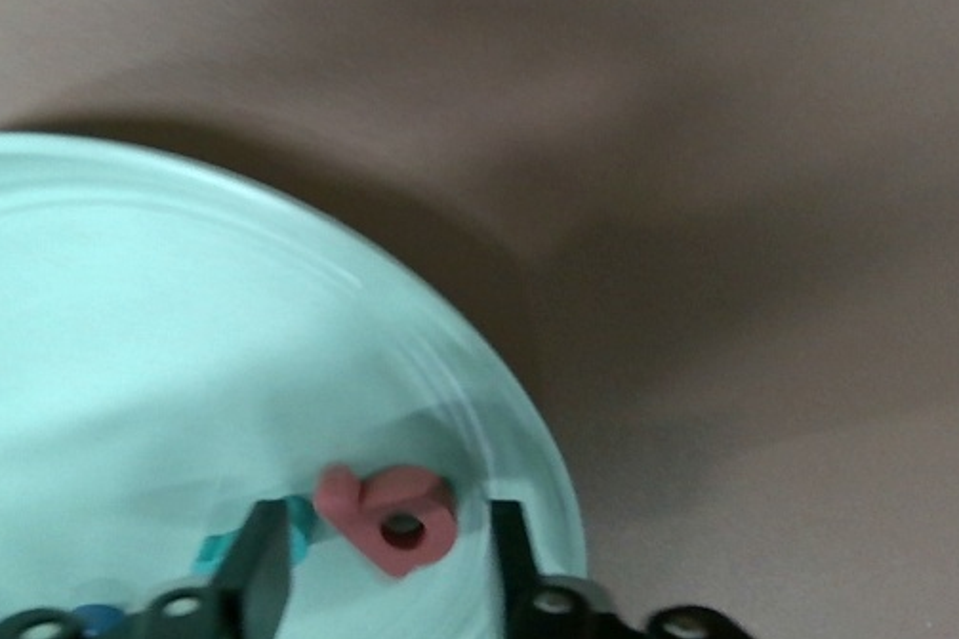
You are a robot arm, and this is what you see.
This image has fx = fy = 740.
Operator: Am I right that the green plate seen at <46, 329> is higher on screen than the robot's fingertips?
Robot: yes
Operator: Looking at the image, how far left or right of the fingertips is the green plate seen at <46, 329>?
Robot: 0.072 m to the left
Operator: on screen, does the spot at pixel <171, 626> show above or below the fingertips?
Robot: below
